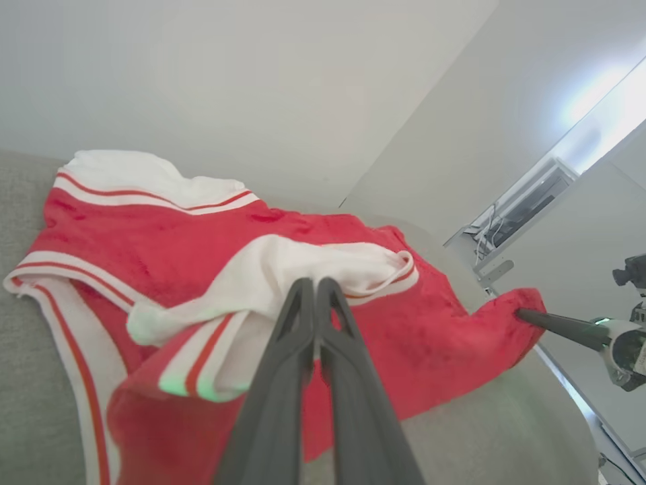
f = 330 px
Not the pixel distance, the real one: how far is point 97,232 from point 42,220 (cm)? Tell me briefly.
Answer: A string stretched from point 97,232 to point 42,220 would measure 3.4 centimetres.
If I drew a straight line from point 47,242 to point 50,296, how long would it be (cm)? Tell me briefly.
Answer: Point 47,242 and point 50,296 sit about 4.0 centimetres from each other.
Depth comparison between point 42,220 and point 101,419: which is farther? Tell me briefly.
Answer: Looking at point 42,220 and point 101,419, the one further back is point 42,220.
